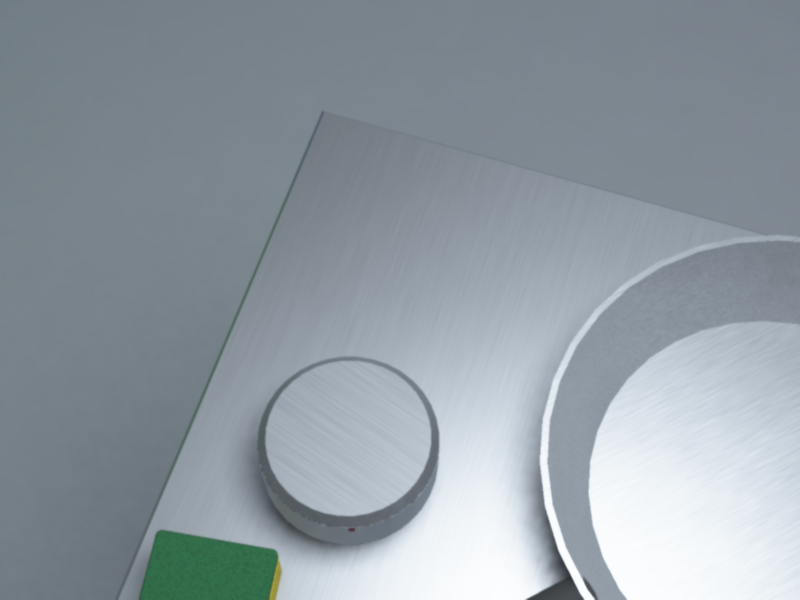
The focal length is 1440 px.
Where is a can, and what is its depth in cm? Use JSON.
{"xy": [349, 450], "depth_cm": 66.3}
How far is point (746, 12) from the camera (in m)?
1.589
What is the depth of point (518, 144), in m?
1.511
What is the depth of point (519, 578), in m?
0.672
